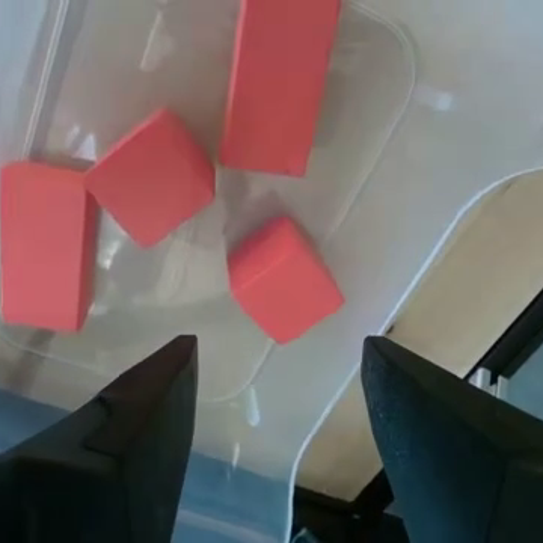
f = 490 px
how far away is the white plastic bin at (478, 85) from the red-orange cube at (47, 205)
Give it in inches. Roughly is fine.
The distance is about 6 in.
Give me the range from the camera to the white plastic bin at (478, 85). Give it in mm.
Depth: 176 mm.
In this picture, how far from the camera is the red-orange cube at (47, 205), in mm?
It's roughly 164 mm from the lens.
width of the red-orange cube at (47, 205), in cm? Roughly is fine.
Roughly 3 cm.
